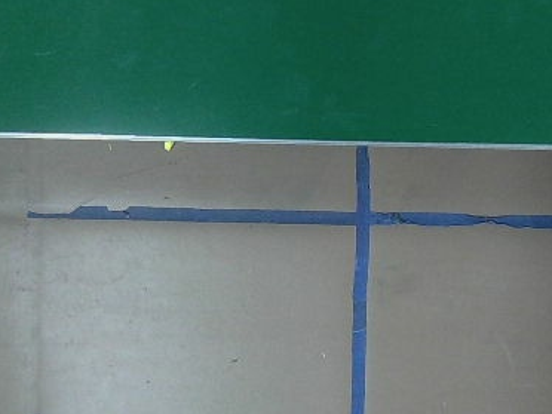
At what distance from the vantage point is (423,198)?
1.652 feet

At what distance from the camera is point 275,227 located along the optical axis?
0.516 metres

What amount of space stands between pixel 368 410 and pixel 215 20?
0.299m

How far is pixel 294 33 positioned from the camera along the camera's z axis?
440 millimetres

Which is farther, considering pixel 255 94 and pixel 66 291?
pixel 66 291

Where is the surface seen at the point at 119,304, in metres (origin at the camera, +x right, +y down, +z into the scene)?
(-0.117, 0.074, 0.530)

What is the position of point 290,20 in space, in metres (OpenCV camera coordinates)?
(0.009, -0.118, 0.440)

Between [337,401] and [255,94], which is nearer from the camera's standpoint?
[255,94]

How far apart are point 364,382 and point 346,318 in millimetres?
51

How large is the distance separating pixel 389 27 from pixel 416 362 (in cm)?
24.4

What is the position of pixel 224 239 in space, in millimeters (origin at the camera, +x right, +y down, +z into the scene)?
(-38, 25, 520)

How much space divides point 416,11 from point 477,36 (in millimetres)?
42

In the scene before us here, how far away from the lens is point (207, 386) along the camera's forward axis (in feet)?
1.718

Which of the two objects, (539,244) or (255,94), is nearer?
(255,94)

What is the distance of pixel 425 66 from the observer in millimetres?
430

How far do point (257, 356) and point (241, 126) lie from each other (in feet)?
0.595

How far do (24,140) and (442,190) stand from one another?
0.314 metres

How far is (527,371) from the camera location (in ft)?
1.630

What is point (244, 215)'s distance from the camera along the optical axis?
51.8 cm

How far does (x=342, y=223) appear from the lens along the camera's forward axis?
1.674ft

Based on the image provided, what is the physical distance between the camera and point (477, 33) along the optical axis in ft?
1.402
